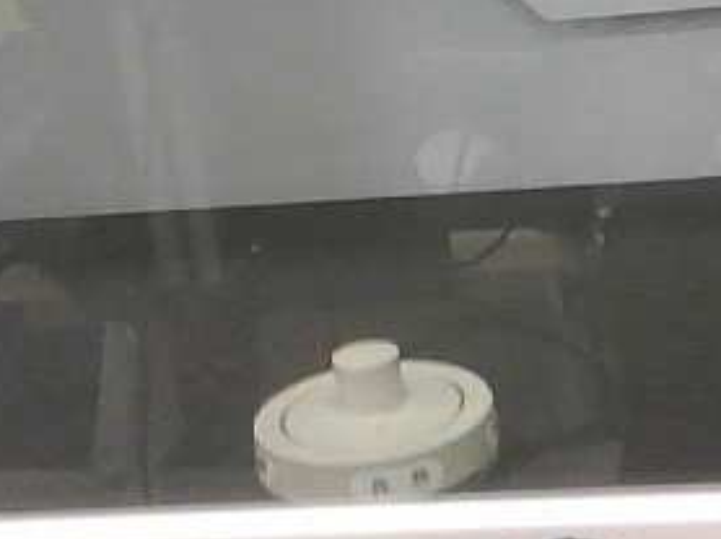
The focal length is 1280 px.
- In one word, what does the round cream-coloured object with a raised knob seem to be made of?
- Plastic
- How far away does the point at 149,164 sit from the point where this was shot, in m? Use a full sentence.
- The image puts the point at 149,164 at a depth of 1.066 m.
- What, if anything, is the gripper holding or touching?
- Nothing visible
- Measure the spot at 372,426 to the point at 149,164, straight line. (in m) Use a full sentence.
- Taking depth into account, the spot at 372,426 and the point at 149,164 are 0.675 m apart.
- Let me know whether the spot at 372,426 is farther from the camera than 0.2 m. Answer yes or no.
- yes
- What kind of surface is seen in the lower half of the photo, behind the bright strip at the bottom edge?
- It is a dark, smooth surface with faint reflections.
